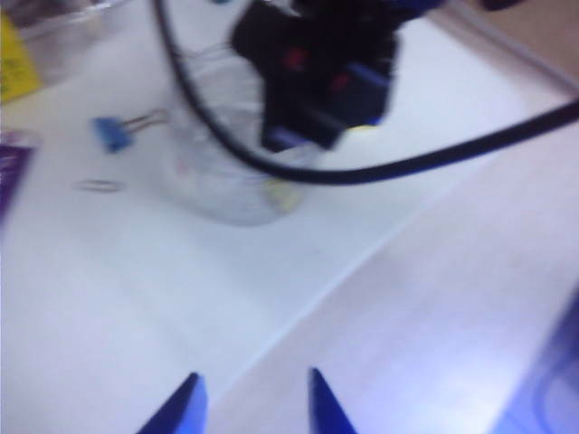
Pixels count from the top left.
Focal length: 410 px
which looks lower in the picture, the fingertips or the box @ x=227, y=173 The fingertips are lower in the picture.
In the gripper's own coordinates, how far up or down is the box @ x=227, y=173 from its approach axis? Move the gripper 3.5 cm down.
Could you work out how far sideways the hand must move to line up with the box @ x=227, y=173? Approximately 4.3 cm left.
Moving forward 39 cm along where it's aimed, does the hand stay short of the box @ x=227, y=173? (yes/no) No.
